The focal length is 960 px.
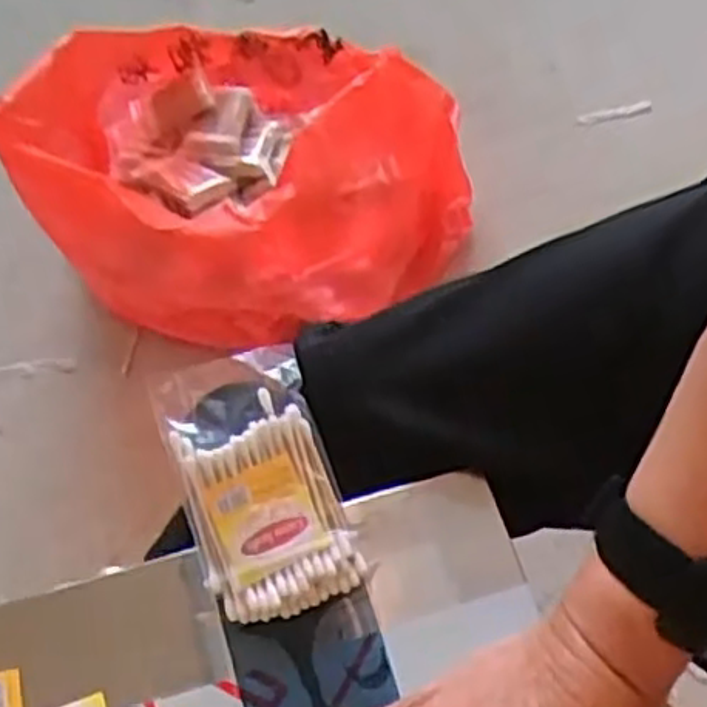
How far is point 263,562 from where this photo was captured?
0.382 meters

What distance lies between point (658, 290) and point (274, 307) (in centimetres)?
57.4

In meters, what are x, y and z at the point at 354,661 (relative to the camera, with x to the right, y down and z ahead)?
(0.000, 0.124, 0.379)

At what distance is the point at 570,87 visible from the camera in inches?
46.09

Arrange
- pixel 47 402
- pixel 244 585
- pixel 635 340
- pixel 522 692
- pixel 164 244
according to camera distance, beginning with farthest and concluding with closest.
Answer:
pixel 47 402 > pixel 164 244 > pixel 635 340 > pixel 244 585 > pixel 522 692

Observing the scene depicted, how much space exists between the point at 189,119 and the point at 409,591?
772 mm

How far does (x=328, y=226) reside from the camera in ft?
3.010

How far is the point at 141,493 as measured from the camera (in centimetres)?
90.0

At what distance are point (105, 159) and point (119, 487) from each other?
33.4cm

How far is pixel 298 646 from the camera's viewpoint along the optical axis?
383 mm

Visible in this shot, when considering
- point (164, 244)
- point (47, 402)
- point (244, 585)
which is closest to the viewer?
point (244, 585)

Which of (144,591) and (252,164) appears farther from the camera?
(252,164)

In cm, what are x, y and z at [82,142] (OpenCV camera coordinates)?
(-26.3, -20.4, 96.5)

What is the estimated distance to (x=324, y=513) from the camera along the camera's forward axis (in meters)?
0.397

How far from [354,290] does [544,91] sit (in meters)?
0.374

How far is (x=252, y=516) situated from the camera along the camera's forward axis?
390 mm

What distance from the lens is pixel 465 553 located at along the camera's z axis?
15.58 inches

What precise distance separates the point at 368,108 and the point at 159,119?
259 mm

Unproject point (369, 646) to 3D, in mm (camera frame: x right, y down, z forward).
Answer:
(6, 118, 380)

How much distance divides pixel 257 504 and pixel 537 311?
15.2cm

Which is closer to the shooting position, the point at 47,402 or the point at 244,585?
the point at 244,585

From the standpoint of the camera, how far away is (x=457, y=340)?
0.434 m
